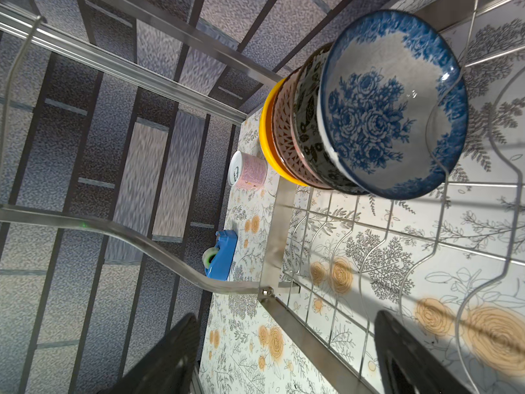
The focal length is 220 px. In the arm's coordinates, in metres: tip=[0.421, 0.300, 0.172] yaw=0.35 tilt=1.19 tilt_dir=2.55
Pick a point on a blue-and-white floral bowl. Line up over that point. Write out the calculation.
Blue-and-white floral bowl: pixel (389, 109)
Where the gripper would land: (447, 312)
Error right in the picture ≈ 0.013 m (measured in the arm's xy plane; from this camera angle, the point appears left of the landing spot)
Error up in the picture ≈ 0.155 m
Picture right, in the arm's axes = (cos(yaw), sin(yaw)) = (cos(0.35), sin(0.35)) = (0.939, 0.343)
Picture up, in the arm's axes = (-sin(yaw), cos(yaw)) = (-0.343, 0.939)
Move = error right × picture right + error up × picture up = 0.013 × (0.939, 0.343) + 0.155 × (-0.343, 0.939) = (-0.041, 0.150) m
New position = tip + move = (0.421, 0.300) + (-0.041, 0.150) = (0.380, 0.450) m
Length of the move = √((-0.041)² + 0.150²) = 0.156 m
Lined up before moving (within 0.02 m)? 0.156 ≥ 0.02, so no
